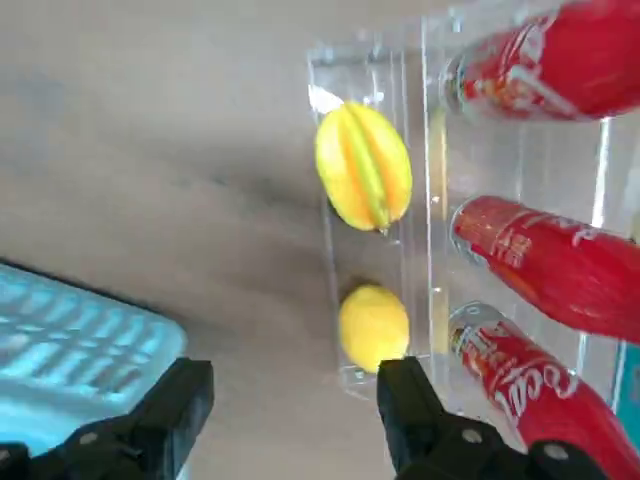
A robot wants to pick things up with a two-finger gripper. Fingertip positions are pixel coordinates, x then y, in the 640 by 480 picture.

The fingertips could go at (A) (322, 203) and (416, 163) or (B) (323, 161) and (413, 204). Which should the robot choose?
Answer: A

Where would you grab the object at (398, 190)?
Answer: [[314, 194], [413, 142]]

